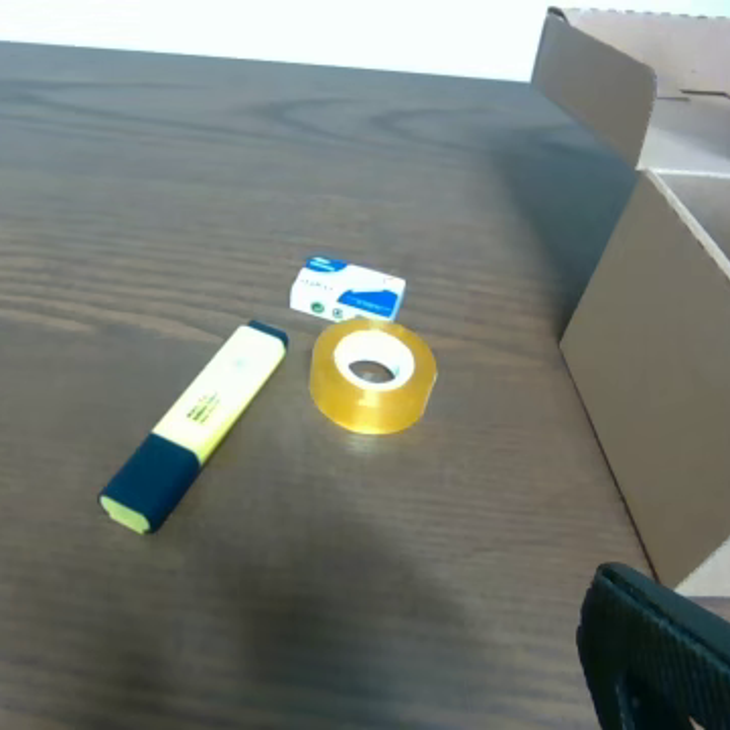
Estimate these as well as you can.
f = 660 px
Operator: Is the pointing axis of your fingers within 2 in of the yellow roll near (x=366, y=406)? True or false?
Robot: False.
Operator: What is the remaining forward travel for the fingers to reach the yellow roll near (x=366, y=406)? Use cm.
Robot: About 17.4 cm.
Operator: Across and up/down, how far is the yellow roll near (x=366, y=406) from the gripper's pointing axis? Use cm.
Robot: Right: 3.9 cm, down: 6.7 cm.
